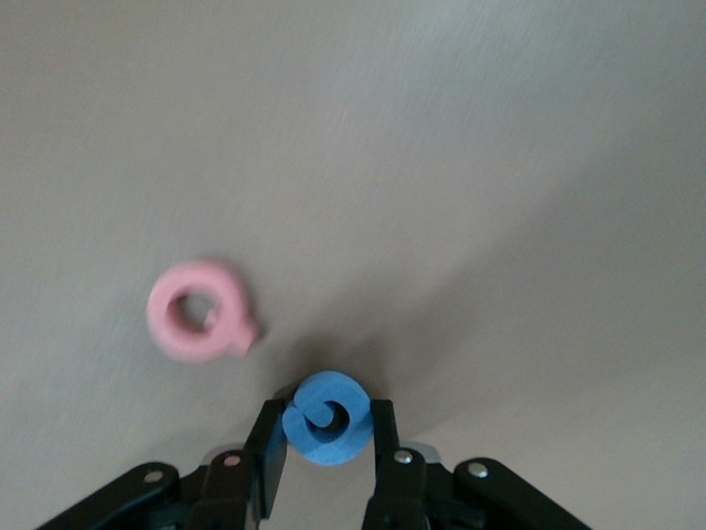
How much distance separates the camera from the point at (312, 248)? [centimetres] Tell me briefly.
=> That's 15.2 centimeters.
In three-dimensional space, how far apart are the point at (677, 331) and the point at (273, 334)? [centimetres] Tell me briefly.
=> Roughly 14.9 centimeters.
How far is the point at (17, 276) from where the picture was taken? [centimetres] Tell me briefly.
=> 15.5 centimeters.
Report the depth value at the point at (118, 254). [centimetres] Tell me briefly.
=> Somewhere near 15.3 centimeters.
Where along the depth axis is the point at (273, 334), counting from the camera? [centimetres] Tell me briefly.
=> I'd estimate 15.7 centimeters.
